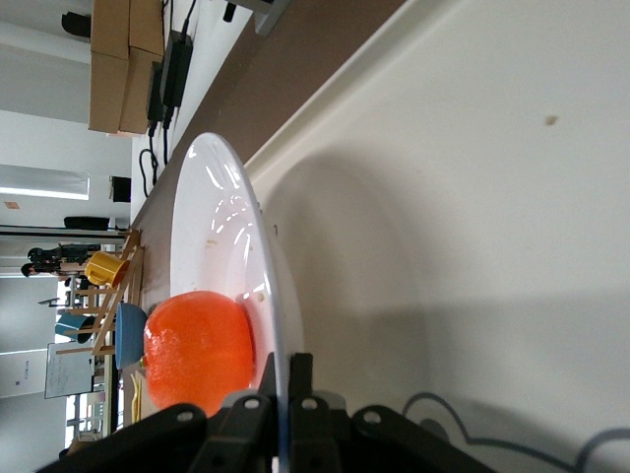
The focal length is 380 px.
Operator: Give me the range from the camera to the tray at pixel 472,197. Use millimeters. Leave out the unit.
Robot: 134
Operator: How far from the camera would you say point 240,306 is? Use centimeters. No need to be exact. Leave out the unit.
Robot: 23
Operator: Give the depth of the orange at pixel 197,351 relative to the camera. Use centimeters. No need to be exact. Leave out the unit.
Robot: 19
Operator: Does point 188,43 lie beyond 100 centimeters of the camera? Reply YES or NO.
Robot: NO
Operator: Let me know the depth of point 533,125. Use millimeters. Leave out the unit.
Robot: 117
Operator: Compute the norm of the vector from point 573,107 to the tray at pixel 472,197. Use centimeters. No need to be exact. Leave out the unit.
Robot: 4
